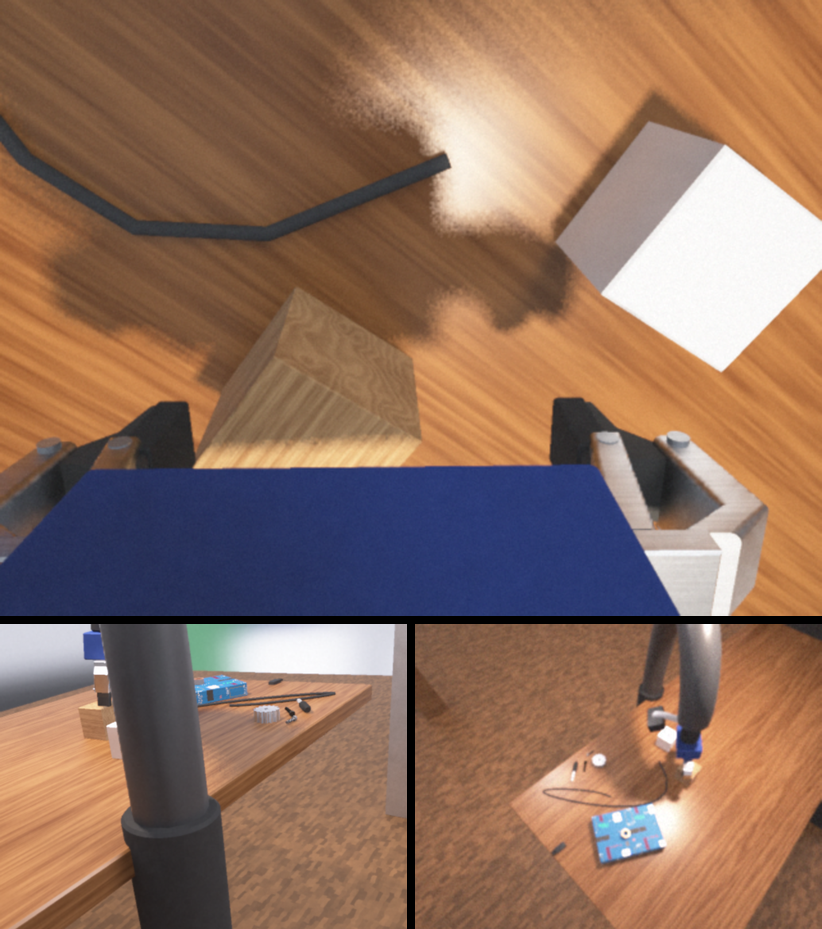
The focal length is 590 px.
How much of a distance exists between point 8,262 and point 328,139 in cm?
11.0

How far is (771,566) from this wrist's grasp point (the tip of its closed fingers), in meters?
0.22

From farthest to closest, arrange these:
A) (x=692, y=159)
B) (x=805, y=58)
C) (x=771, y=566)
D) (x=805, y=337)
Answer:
(x=771, y=566) → (x=805, y=337) → (x=805, y=58) → (x=692, y=159)

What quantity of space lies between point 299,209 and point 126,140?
53 millimetres

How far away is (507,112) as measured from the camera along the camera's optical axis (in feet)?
0.58

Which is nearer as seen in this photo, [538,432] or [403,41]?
[403,41]

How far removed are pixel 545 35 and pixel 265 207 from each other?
0.319 ft

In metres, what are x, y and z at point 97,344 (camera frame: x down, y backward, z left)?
(0.012, -0.202, 0.106)

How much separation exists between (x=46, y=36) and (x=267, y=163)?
6.6cm

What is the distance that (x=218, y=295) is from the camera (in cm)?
19.7

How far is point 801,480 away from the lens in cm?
24.5

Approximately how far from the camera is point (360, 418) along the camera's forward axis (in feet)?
0.53

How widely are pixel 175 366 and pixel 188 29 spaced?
0.11 meters

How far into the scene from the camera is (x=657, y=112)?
0.590 feet

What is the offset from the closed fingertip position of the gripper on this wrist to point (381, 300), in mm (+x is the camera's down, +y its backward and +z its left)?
(-34, -49, 0)

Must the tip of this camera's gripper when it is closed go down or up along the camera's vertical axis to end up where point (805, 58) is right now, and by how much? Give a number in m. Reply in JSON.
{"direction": "up", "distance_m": 0.105}

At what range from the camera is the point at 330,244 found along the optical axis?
19.2 cm

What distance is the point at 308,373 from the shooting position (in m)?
0.16

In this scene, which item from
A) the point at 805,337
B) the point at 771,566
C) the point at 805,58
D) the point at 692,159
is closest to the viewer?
the point at 692,159

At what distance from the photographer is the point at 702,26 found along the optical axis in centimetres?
17.0

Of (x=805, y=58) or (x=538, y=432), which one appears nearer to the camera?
(x=805, y=58)

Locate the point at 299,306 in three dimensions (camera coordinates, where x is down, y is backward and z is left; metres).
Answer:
(0.000, -0.185, 0.035)

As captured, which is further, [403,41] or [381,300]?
[381,300]

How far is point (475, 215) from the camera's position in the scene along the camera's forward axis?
0.19 m

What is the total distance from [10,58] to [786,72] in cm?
22.3

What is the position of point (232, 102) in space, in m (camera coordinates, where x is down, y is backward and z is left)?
(-0.060, -0.172, 0.052)
